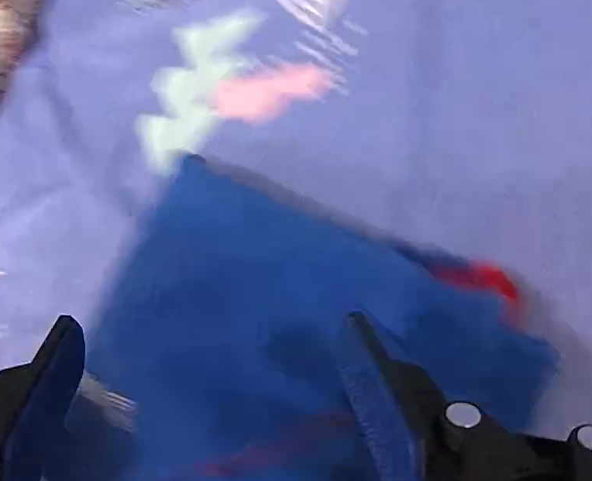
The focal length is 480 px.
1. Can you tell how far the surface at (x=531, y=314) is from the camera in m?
0.187
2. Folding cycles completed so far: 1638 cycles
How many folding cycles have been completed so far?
A total of 1638 folding cycles have been completed so far.
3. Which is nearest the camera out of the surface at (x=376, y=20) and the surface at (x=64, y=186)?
surface at (x=376, y=20)
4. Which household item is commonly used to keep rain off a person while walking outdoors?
An umbrella.
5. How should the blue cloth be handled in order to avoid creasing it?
Smooth it flat and fold it neatly.
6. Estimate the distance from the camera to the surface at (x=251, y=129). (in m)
0.320
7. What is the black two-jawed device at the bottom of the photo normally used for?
Grasping and holding objects.
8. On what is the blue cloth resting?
The blue cloth is resting on a light purple patterned fabric.
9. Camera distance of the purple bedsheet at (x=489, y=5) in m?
0.266
